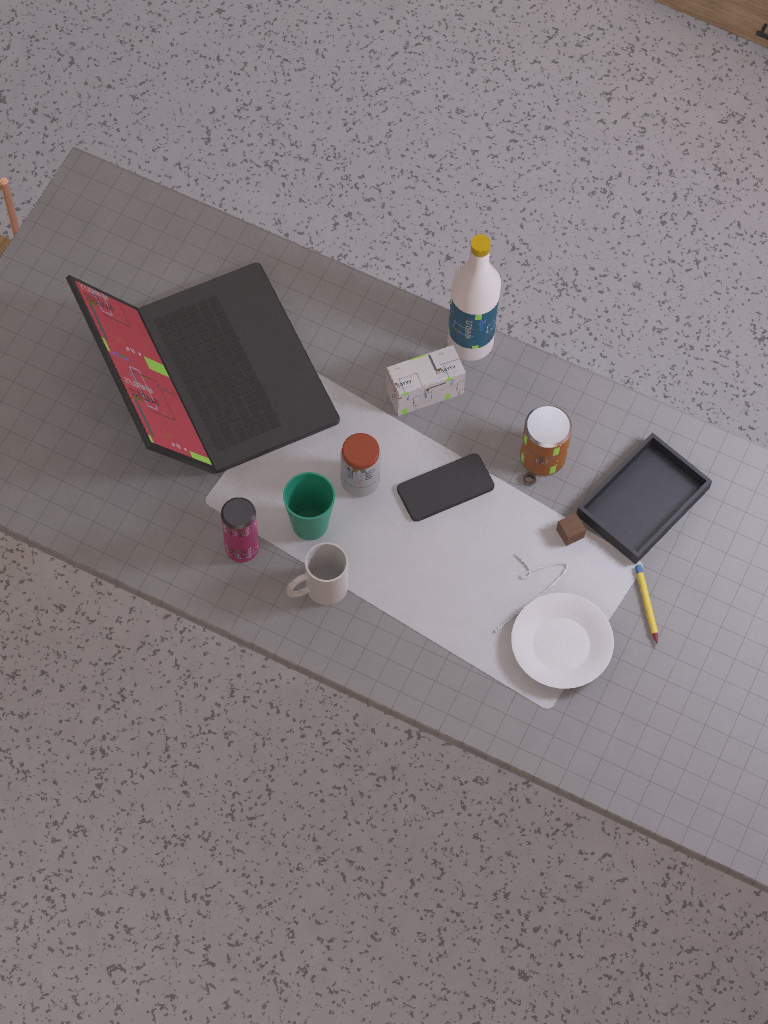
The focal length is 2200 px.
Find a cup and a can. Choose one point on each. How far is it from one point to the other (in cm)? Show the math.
Cup: pixel (309, 504), depth ≈ 344.3 cm
Can: pixel (240, 529), depth ≈ 330.2 cm
Difference across the image ≈ 10.6 cm
Depth difference = 344.3 - 330.2 = 14.1 cm
Total distance = √(difference across the image² + depth difference²) = √(10.6² + 14.1²) = 17.6 cm
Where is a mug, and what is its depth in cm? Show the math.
Position in the image: (323, 574)
Edges: (314, 600), (328, 542)
Size in the image = √((328 - 314)² + (600 - 542)²) = 60 px
Actual size ≈ 9.6 cm
Distance = focal length × actual size / size in the image = 2200 × 9.6 / 60 = 352.0 cm
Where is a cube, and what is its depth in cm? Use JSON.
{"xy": [571, 529], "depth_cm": 341.5}
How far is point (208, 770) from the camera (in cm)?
422.0
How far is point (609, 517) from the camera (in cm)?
345.7
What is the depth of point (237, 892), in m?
4.121
